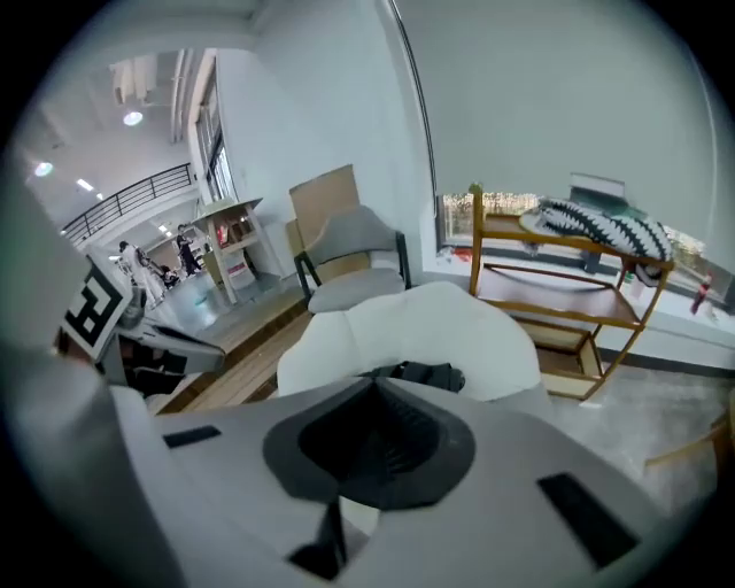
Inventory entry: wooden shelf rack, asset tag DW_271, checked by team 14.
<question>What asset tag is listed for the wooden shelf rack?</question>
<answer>The asset tag listed for the wooden shelf rack is DW_271.</answer>
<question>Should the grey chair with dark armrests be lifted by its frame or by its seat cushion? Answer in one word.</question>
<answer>Frame</answer>
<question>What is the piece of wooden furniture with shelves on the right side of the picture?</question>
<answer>A wooden shelf rack</answer>
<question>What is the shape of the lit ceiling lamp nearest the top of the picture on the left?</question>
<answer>Round</answer>
<question>The spot seen at [427, 373]: more than 30 centimeters from the lens or not? Write 1 for yes and 0 for no.</question>
<answer>1</answer>
